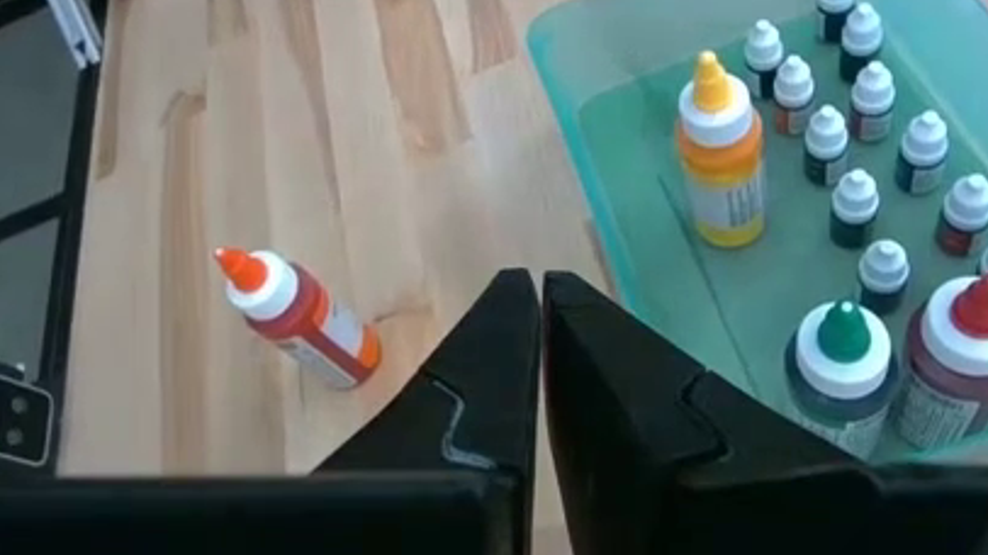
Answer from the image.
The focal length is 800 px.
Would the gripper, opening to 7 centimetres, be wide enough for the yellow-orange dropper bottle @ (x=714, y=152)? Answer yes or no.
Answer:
Yes
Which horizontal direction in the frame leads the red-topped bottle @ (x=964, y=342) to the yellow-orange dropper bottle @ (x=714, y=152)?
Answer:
Left
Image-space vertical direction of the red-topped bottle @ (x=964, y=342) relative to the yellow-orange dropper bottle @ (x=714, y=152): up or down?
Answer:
Down
